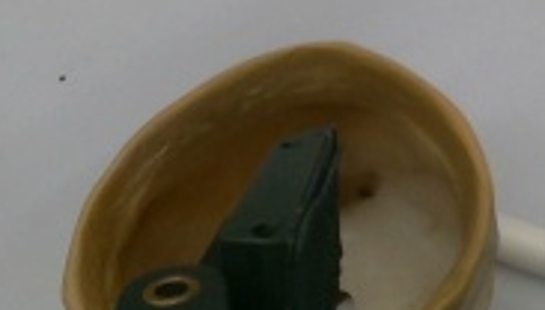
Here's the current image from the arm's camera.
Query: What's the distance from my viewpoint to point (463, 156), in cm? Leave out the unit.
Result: 11.3
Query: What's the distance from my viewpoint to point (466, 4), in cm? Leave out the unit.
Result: 21.7
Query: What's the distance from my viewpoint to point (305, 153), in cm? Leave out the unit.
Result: 9.4
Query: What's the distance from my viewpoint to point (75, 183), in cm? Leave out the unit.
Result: 22.5
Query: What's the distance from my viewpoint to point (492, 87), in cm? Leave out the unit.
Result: 20.1
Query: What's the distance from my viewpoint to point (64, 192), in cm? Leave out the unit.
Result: 22.5
